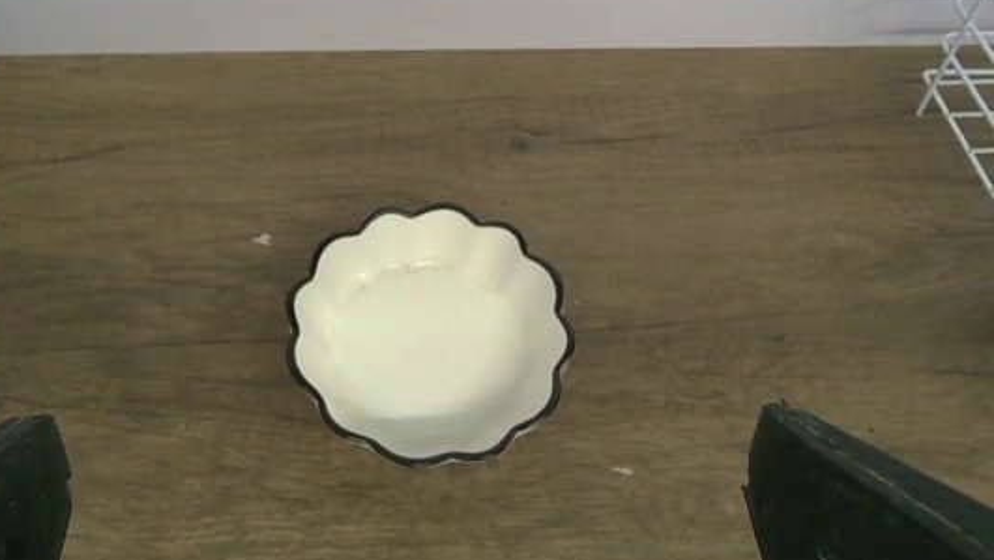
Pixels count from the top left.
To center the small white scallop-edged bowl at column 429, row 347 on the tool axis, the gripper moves 1.4 cm right and 16.9 cm down.
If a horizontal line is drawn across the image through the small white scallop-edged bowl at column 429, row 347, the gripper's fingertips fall below it.
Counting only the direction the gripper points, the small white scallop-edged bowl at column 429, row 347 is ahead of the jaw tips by 24.8 cm.
